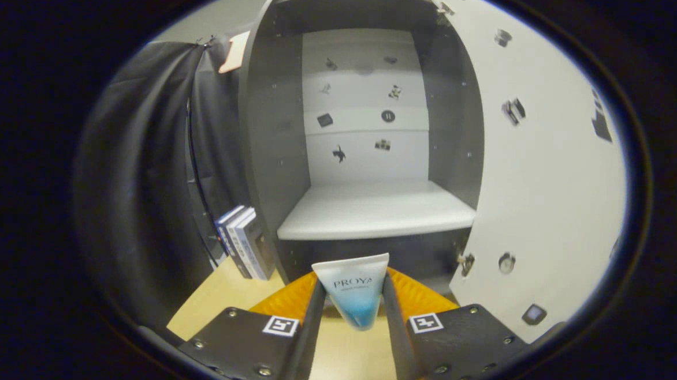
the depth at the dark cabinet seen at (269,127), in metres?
The dark cabinet seen at (269,127) sits about 0.281m away.
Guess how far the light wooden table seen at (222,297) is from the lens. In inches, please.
Its depth is about 17.2in.
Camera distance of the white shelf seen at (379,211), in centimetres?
Estimated at 33.0cm.
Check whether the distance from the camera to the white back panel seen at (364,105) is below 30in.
yes
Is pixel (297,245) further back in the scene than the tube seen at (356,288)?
yes
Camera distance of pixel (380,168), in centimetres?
Somewhere near 51.5cm.
